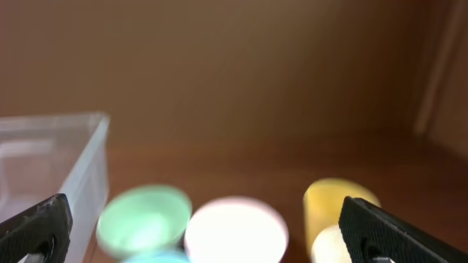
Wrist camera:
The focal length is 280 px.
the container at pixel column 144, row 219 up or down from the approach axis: Down.
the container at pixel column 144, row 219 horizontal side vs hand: Left.
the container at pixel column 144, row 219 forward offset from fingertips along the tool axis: 238 mm.
